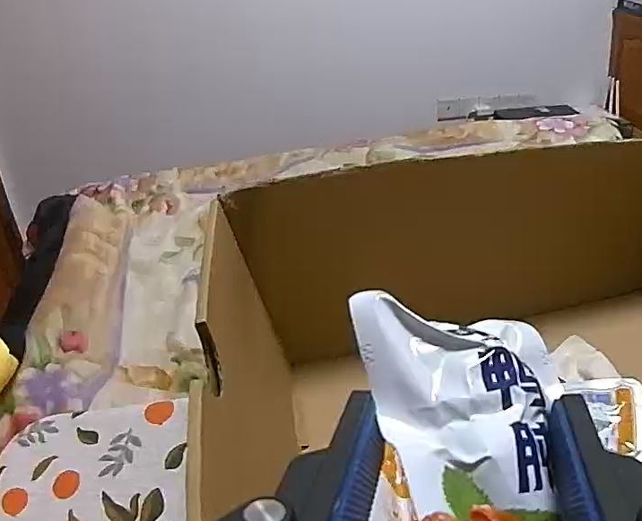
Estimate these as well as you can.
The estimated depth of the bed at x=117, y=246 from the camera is 96.8 cm.
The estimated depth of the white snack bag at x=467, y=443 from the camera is 10.5 cm.
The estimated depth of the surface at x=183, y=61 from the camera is 184.1 cm.
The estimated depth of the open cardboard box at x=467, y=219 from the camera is 31.1 cm.
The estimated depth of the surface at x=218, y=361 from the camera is 20.3 cm.
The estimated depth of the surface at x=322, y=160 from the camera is 127.7 cm.
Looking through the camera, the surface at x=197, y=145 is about 201.8 cm away.
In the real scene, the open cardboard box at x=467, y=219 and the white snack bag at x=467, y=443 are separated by 22.3 cm, point to point.
